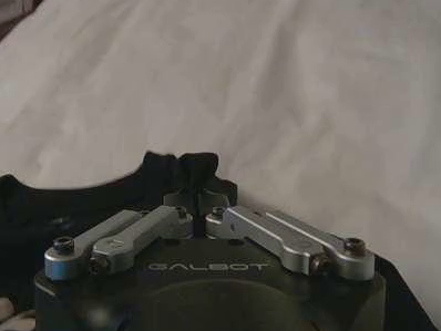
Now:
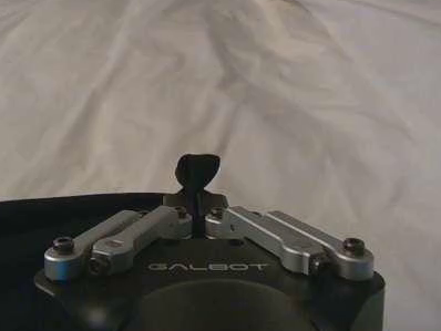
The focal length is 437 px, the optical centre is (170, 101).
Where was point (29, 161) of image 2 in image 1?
[220, 115]
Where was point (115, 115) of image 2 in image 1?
[324, 49]
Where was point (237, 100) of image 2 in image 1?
out of view
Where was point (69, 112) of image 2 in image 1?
[253, 54]
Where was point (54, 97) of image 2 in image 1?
[227, 40]
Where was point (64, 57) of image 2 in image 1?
out of view
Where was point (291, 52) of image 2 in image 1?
out of view
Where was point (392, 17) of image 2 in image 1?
out of view
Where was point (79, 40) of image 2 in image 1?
out of view
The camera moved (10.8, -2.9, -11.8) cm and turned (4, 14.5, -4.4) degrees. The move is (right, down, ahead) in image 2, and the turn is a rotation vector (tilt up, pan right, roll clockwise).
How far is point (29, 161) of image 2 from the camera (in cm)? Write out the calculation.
Same point in image 1: (220, 115)
Lens distortion: small
Without the rotation = (220, 115) rotated by (-4, -14.5, 4.4) degrees = (106, 145)
Parallax in x = 106 - 29 = 77 px
Pixels from centre = 106 - 170 = -64 px
Depth = (focal length × move right - pixels from centre × move ahead) / parallax = (437 × 10.8 - (-64) × (-11.8)) / 77 = (4719.6 - 755.2) / 77 = 3964.4 / 77 = 51.5 cm
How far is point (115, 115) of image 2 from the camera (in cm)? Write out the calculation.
Same point in image 1: (324, 49)
Lens distortion: small
Without the rotation = (324, 49) rotated by (-4, -14.5, 4.4) degrees = (209, 89)
Parallax in x = 209 - 115 = 94 px
Pixels from centre = 209 - 170 = 39 px
Depth = (focal length × move right - pixels from centre × move ahead) / parallax = (437 × 10.8 - 39 × (-11.8)) / 94 = (4719.6 - (-460.2)) / 94 = 5179.8 / 94 = 55.1 cm
